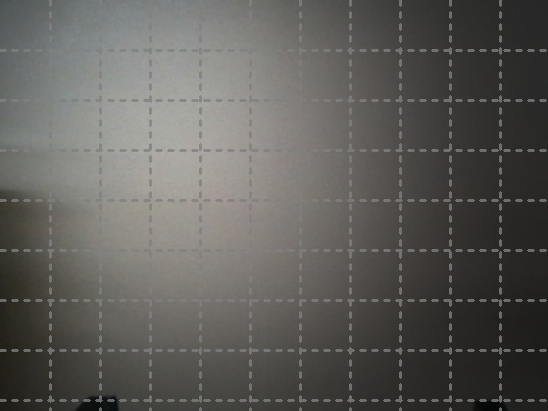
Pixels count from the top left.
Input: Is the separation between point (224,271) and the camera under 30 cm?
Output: No
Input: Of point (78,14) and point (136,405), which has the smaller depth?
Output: Point (78,14)
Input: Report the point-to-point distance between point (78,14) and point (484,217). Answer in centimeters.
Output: Approx. 40.0 cm
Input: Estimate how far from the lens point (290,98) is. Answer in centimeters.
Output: Approx. 52.6 cm
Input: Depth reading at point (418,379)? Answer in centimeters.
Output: Approx. 57.8 cm
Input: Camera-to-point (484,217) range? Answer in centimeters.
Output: Approx. 53.3 cm
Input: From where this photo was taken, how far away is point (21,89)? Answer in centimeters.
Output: Approx. 55.7 cm
